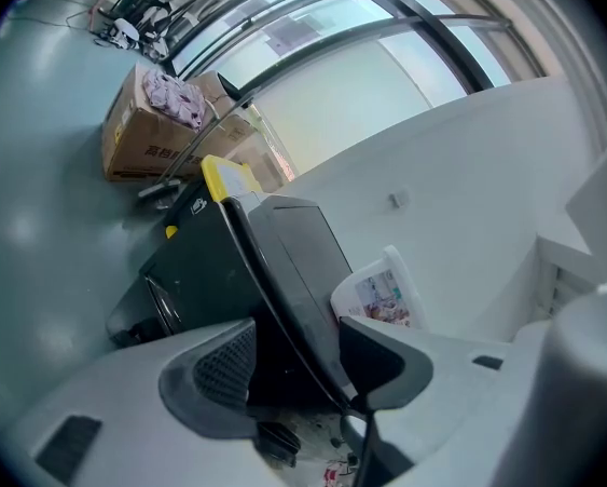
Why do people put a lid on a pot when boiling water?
A lid traps heat and steam, so the water boils faster.
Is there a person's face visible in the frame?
No, there's no face visible in the frame.
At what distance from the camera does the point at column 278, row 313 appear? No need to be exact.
9 centimeters
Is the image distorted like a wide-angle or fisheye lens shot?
Yes, there's strong fisheye-style distortion, with straight edges bending into curves.
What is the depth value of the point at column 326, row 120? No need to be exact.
105 centimeters
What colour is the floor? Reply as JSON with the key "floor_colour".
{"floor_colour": "blue-green"}
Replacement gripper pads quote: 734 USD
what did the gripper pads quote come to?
The quote came to 734 USD.
